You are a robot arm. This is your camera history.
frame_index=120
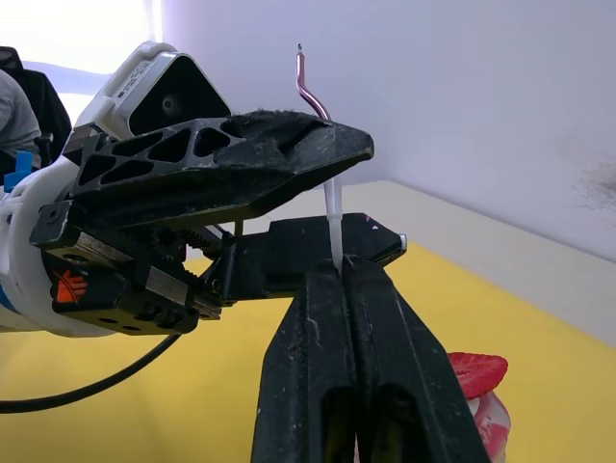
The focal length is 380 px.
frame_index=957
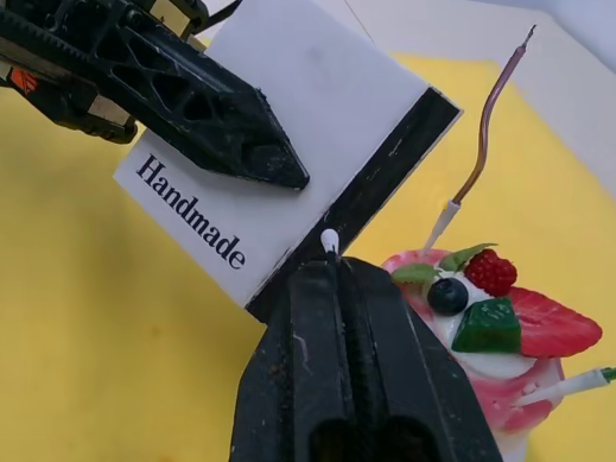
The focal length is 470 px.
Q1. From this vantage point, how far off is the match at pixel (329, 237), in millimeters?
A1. Approx. 113 mm.

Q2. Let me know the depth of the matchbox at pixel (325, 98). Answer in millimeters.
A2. Approx. 131 mm.

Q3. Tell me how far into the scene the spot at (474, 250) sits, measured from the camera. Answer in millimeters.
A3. Approx. 184 mm.

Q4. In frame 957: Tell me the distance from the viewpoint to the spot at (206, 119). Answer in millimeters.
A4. Approx. 131 mm.

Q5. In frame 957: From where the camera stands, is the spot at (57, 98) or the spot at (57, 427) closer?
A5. The spot at (57, 98).

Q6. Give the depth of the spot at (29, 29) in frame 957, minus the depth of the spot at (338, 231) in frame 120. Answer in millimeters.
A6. 24 mm.

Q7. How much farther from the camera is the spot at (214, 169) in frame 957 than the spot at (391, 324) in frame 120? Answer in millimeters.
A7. 67 mm.

